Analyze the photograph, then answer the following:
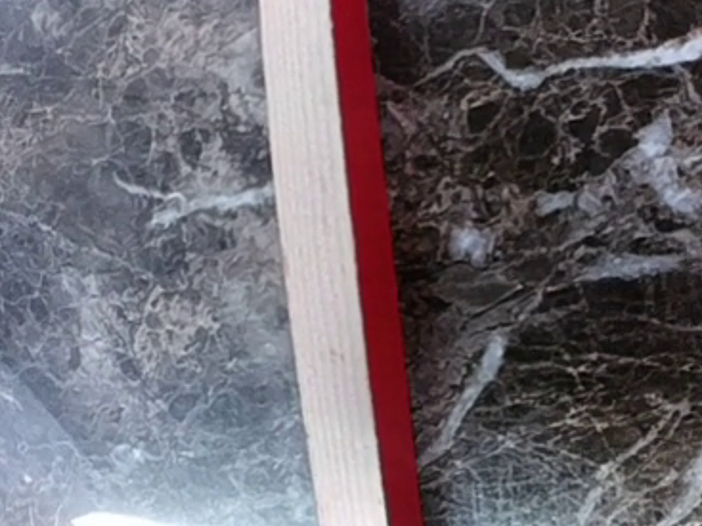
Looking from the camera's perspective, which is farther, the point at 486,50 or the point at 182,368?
the point at 182,368

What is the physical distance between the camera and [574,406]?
12.7cm

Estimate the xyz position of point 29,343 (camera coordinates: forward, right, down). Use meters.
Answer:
(0.195, -0.104, 0.026)

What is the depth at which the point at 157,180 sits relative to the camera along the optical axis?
6.56 inches

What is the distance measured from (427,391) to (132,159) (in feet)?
0.324

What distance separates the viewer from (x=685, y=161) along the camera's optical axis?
4.51 inches

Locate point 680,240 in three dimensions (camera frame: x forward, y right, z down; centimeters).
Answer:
(11.6, 6.4, -0.4)

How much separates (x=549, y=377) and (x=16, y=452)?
0.181m

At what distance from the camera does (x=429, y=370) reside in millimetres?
139

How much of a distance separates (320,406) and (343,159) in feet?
0.159

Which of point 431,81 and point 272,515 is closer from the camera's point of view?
point 431,81

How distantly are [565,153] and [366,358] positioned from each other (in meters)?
0.056

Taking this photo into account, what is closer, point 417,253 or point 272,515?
point 417,253

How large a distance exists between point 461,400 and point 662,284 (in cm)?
4.9

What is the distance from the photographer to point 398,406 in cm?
13.5

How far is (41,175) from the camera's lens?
0.187 meters

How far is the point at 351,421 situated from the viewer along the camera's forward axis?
0.126 m

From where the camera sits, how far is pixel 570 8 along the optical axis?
0.398ft

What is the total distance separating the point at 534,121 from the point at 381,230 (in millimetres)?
39

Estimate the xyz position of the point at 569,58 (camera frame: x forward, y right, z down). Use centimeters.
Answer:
(12.2, 4.3, -4.1)

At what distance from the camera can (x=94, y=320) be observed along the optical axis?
180 mm
